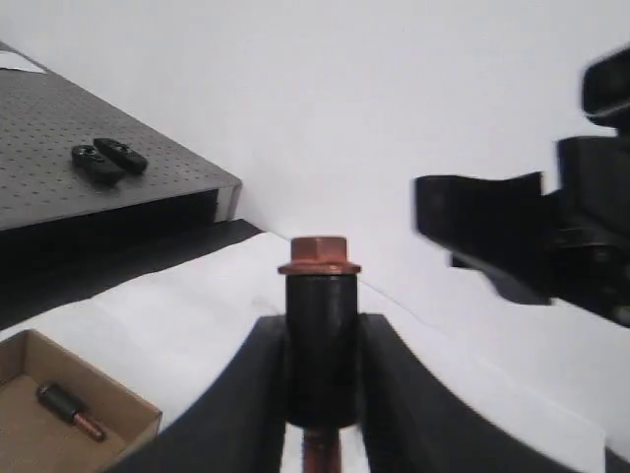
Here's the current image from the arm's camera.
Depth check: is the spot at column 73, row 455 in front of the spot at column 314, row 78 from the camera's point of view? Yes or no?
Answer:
Yes.
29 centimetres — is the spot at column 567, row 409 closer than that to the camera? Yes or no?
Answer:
No.
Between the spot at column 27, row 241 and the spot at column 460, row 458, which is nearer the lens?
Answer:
The spot at column 460, row 458.
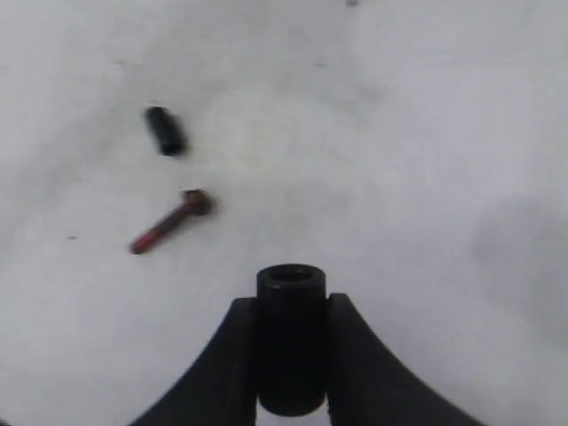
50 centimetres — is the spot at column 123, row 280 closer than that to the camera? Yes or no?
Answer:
Yes.
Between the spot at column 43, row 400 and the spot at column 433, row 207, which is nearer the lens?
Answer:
The spot at column 433, row 207.
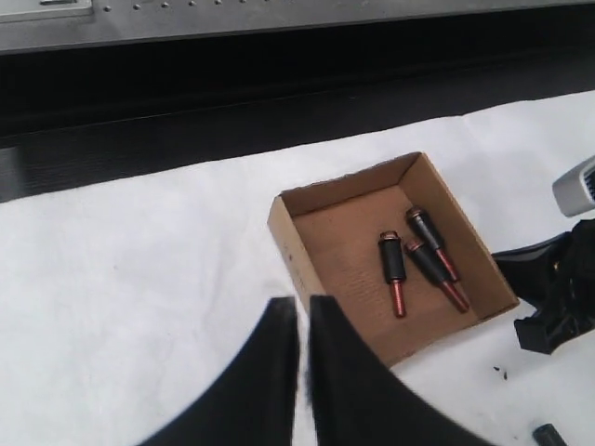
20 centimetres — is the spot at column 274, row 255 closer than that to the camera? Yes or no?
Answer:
No.
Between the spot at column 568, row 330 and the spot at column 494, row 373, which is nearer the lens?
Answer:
The spot at column 568, row 330.
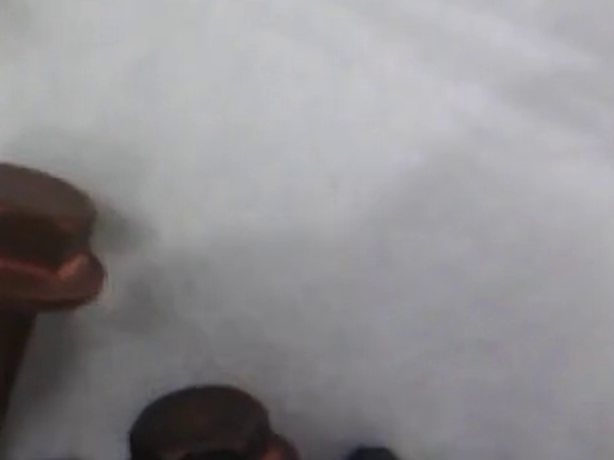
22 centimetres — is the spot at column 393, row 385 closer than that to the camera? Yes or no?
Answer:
Yes.
